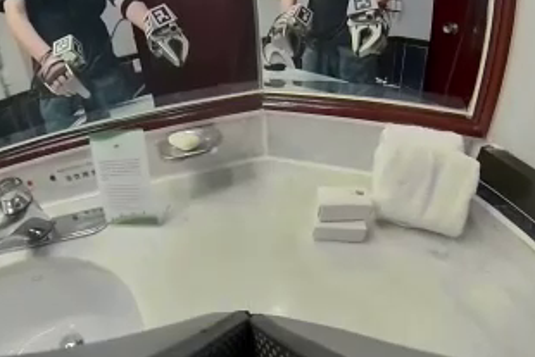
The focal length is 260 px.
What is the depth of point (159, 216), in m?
0.383
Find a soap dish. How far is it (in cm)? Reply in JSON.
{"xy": [207, 135], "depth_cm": 42.7}
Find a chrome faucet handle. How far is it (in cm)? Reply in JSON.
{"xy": [12, 194], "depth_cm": 31.6}
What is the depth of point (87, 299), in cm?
38.5
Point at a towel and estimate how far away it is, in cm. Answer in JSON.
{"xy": [423, 173], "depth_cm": 30.4}
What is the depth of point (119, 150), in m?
0.353
